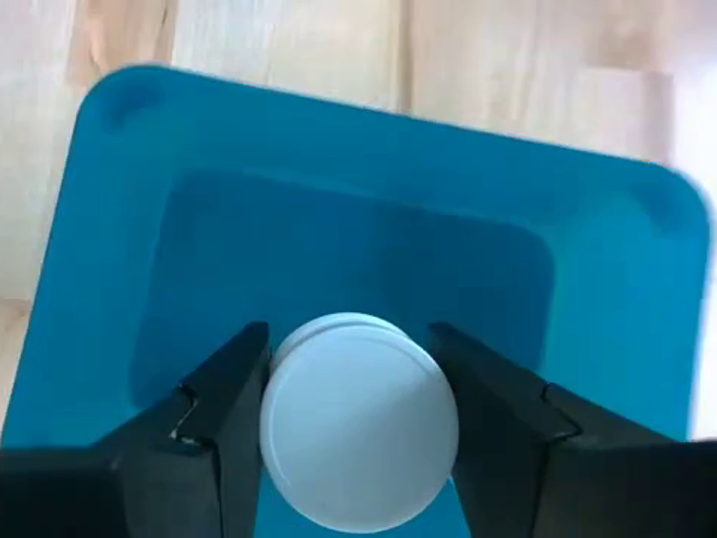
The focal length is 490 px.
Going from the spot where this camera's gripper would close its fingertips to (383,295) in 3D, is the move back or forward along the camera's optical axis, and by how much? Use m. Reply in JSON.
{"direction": "forward", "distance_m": 0.093}

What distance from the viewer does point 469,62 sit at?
21.7 centimetres

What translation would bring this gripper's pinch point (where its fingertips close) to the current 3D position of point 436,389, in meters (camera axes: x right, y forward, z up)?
(0.013, -0.025, -0.002)

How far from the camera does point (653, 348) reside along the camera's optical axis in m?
0.157

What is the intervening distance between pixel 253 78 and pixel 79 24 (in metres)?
0.078

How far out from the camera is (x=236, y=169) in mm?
197

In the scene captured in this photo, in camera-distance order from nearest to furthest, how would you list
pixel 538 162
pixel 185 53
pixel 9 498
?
pixel 9 498, pixel 538 162, pixel 185 53

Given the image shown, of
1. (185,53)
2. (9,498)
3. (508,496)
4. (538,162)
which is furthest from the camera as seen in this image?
(185,53)

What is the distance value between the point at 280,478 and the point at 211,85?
106 mm

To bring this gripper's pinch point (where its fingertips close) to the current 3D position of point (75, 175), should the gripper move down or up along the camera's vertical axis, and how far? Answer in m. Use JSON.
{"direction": "up", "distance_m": 0.044}

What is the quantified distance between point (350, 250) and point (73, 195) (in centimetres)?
10.7

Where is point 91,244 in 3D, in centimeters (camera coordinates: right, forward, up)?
(-7.8, 13.6, 0.7)

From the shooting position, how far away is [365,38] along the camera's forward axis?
212 mm

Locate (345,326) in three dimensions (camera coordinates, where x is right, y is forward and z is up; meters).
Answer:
(-0.002, 0.085, -0.010)

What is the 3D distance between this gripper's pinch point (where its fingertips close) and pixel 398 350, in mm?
27

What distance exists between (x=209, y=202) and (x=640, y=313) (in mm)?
160

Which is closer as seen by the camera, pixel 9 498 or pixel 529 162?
pixel 9 498

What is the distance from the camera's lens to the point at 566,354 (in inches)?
8.01

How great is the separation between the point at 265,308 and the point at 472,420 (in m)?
0.125

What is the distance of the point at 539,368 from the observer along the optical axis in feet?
0.683

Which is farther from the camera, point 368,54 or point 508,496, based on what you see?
point 368,54

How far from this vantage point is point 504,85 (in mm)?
218

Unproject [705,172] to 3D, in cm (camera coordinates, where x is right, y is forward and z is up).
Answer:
(15.1, 22.7, 4.2)

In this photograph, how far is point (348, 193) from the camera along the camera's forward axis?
20.4 centimetres

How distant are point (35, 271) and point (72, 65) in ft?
0.290

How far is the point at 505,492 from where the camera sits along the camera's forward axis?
76 mm

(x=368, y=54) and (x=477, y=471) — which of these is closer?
(x=477, y=471)
